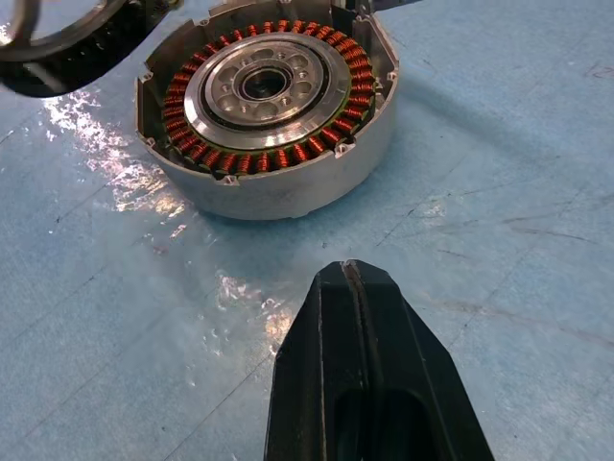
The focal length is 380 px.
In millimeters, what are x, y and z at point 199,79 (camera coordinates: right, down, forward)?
(-41, -60, 148)

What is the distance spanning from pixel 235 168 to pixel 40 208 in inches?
3.93

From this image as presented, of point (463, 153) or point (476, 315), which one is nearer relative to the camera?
point (476, 315)

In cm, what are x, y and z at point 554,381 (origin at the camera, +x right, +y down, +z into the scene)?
(7.3, 4.4, 11.0)

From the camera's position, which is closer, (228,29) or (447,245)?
(447,245)

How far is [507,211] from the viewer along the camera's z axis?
0.446 ft

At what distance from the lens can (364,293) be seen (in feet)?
0.26

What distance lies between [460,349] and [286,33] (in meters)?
0.14

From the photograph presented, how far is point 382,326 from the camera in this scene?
0.07 metres

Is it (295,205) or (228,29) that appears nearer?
(295,205)

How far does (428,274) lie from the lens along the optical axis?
0.13 m

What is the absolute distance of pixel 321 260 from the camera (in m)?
0.14

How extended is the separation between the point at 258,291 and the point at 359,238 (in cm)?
4.1

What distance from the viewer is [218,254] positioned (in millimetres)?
144

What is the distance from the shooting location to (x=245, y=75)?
0.15 meters

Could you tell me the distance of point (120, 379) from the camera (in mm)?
126

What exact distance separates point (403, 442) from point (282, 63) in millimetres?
133

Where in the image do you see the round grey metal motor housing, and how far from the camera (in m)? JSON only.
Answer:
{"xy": [273, 107], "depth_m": 0.136}
